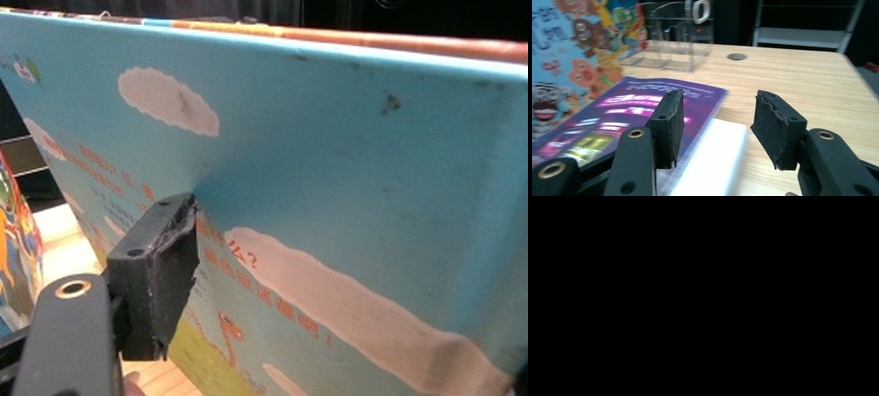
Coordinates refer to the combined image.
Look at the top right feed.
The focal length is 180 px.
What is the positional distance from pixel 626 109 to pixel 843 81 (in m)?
0.378

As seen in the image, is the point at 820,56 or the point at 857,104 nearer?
the point at 857,104

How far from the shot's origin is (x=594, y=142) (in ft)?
0.564

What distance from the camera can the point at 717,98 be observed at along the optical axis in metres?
0.224

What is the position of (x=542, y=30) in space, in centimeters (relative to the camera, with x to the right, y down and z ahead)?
(-21.4, -8.9, 23.3)

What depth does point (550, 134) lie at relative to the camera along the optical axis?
0.655 feet

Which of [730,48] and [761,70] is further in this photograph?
[730,48]

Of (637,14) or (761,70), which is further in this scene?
(637,14)

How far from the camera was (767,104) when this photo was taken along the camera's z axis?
0.292ft

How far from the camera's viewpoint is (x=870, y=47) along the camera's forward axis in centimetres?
169.6

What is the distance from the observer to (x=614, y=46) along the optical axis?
0.447 meters

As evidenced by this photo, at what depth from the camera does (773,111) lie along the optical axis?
84mm

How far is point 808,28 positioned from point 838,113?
1.704 meters

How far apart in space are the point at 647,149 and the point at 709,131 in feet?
0.420

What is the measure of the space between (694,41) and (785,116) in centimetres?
32.4

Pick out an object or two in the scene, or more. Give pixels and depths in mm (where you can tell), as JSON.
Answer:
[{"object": "clear acrylic divider box", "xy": [672, 41]}, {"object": "white book", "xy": [716, 163], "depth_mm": 154}, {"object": "purple magazine", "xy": [614, 118], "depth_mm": 202}]

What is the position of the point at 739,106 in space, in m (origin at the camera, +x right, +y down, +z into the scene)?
(0.055, 0.014, 0.283)

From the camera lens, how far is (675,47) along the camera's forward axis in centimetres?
53.1
